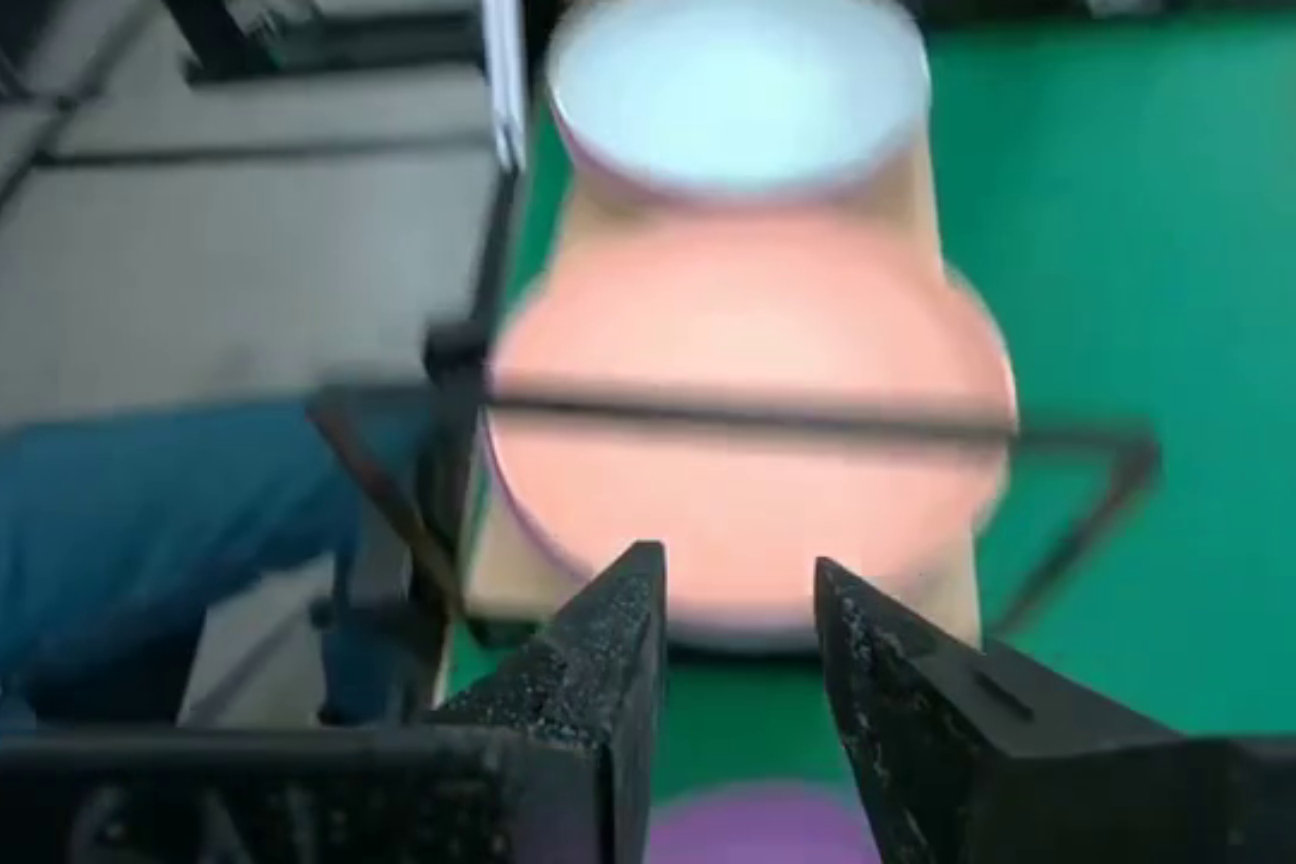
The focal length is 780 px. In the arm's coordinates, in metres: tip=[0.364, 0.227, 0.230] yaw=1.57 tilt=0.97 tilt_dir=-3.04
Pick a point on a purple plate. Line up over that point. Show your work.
Purple plate: at (750, 824)
Spot straight below the gripper: (766, 815)
Gap right in the picture ≈ -0.006 m
Gap up in the picture ≈ -0.003 m
Picture right, in the arm's axes = (cos(yaw), sin(yaw)) = (cos(1.57), sin(1.57)) = (0.001, 1.000)
Picture up, in the arm's axes = (-sin(yaw), cos(yaw)) = (-1.000, 0.001)
Move = gap right × picture right + gap up × picture up = -0.006 × (0.001, 1.000) + (-0.003) × (-1.000, 0.001) = (0.003, -0.006) m
Target = tip + move = (0.364, 0.227) + (0.003, -0.006) = (0.367, 0.221) m
Distance to move = √(0.003² + (-0.006)²) = 0.007 m
Lined up before moving (within 0.02 m)? 0.007 < 0.02, so yes
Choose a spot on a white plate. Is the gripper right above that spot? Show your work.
White plate: at (728, 97)
Spot straight below the gripper: (766, 815)
Gap right in the picture ≈ 0.008 m, after correcting for the viewing angle (in raw pixels, the point is left of the landing spot)
Gap up in the picture ≈ 0.328 m
Picture right, in the arm's axes = (cos(yaw), sin(yaw)) = (cos(1.57), sin(1.57)) = (0.001, 1.000)
Picture up, in the arm's axes = (-sin(yaw), cos(yaw)) = (-1.000, 0.001)
Move = gap right × picture right + gap up × picture up = 0.008 × (0.001, 1.000) + 0.328 × (-1.000, 0.001) = (-0.328, 0.008) m
Target = tip + move = (0.364, 0.227) + (-0.328, 0.008) = (0.036, 0.235) m
Distance to move = √((-0.328)² + 0.008²) = 0.328 m
Lined up (within 0.02 m)? 0.328 ≥ 0.02, so no
